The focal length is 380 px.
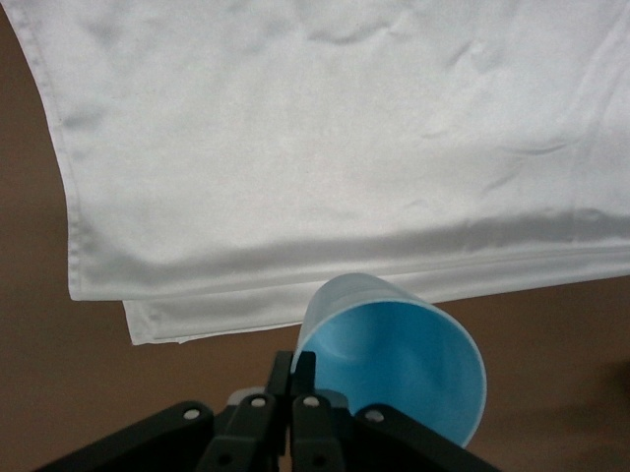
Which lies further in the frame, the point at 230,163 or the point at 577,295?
the point at 577,295

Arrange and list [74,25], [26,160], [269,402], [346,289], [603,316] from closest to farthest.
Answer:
[269,402] < [346,289] < [74,25] < [26,160] < [603,316]

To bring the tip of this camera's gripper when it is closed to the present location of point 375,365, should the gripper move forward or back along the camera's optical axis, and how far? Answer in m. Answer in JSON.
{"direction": "forward", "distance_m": 0.055}

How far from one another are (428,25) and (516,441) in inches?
15.46

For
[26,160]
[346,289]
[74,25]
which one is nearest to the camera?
[346,289]

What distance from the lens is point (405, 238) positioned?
0.329 metres

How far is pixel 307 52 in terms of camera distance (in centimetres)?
30.4

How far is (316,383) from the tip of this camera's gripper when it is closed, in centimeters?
4.4

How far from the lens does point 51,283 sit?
1.137 feet

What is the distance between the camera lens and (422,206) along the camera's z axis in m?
0.325

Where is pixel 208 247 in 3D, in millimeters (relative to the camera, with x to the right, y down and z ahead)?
(-95, 6, 331)

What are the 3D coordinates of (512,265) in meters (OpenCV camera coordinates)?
(0.170, 0.023, 0.333)

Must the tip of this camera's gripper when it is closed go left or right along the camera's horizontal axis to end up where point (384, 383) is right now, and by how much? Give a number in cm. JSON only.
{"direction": "right", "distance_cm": 4.6}

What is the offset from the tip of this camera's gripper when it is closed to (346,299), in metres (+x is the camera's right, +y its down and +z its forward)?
(0.022, -0.037, -0.001)

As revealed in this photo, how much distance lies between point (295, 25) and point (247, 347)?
28.1 centimetres

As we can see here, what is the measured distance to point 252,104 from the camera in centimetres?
31.2

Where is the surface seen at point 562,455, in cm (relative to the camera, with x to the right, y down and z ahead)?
(24.4, 21.5, 37.8)

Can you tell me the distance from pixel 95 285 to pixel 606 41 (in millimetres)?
466

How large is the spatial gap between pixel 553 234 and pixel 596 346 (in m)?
0.123

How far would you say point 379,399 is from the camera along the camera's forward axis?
0.196 metres

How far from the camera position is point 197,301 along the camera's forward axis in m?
0.338

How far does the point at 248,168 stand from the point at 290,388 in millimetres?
227

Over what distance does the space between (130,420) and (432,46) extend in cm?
43.9

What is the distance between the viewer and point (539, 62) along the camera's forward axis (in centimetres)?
30.3

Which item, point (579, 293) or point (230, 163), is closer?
point (230, 163)

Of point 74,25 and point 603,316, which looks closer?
point 74,25

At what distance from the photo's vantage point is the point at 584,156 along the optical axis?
12.44 inches
